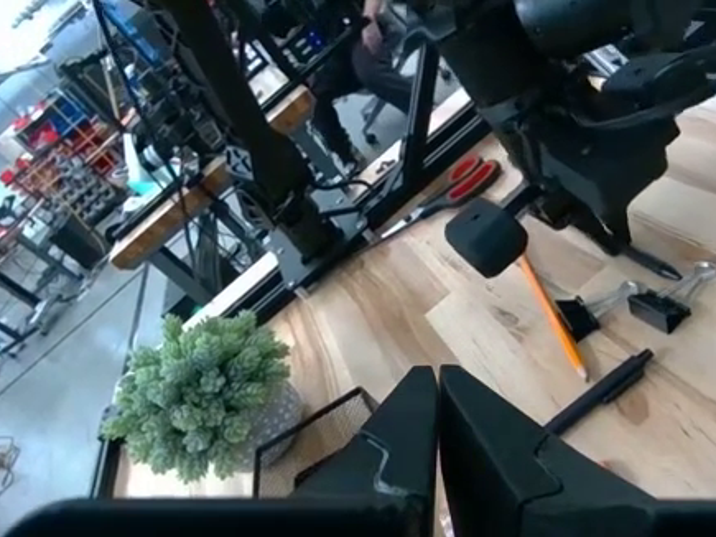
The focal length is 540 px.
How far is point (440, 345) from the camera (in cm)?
45.4
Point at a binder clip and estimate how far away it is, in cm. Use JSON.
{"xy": [581, 313], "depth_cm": 37.7}
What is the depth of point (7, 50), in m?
4.19
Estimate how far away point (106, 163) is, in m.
4.80
